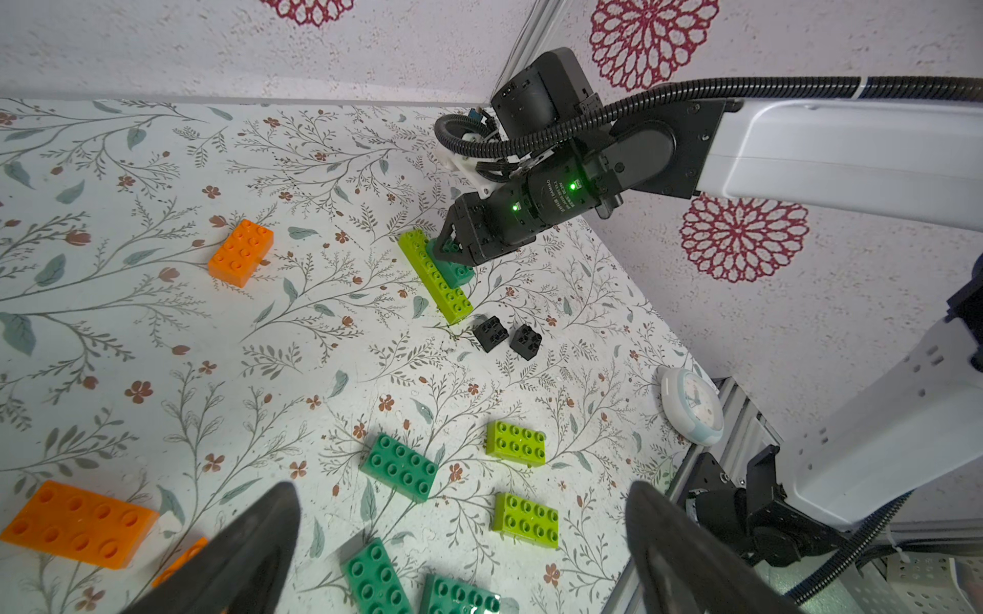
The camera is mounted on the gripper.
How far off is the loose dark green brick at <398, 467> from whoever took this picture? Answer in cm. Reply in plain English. The loose dark green brick at <398, 467> has a depth from the camera of 30.7 cm.
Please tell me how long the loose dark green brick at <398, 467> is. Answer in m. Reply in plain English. End to end, the loose dark green brick at <398, 467> spans about 0.063 m.
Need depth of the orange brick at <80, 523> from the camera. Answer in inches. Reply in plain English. The orange brick at <80, 523> appears at a camera distance of 8.4 in.
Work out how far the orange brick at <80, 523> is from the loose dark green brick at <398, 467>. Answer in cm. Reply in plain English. The straight-line distance between the orange brick at <80, 523> and the loose dark green brick at <398, 467> is 20.3 cm.
